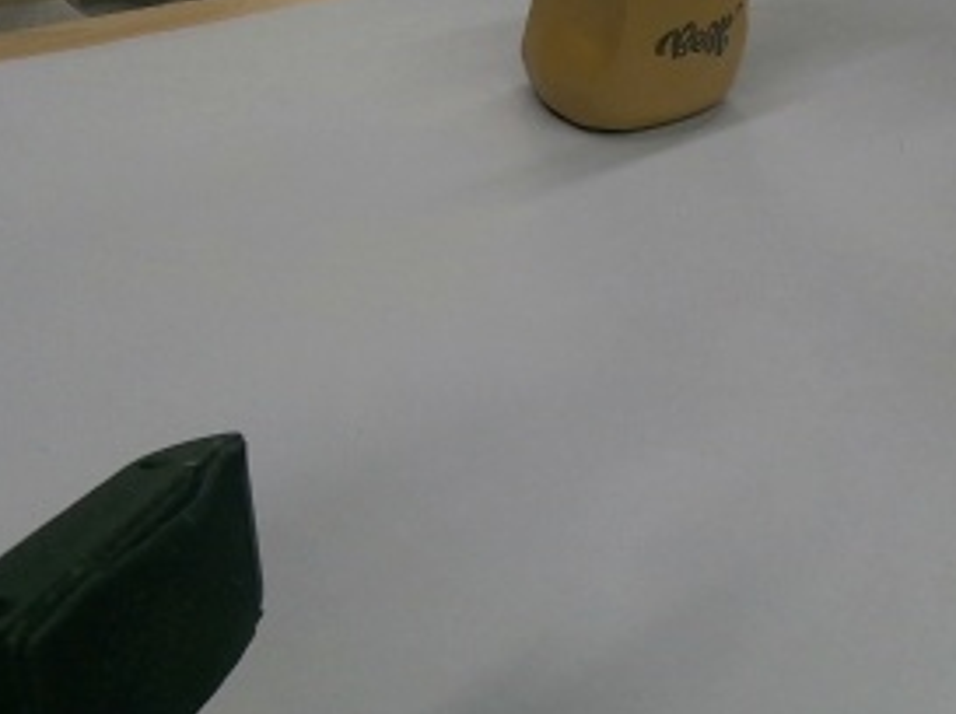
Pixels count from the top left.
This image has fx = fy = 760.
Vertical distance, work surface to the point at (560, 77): 19mm
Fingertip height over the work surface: 49mm
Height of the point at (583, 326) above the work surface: 0mm
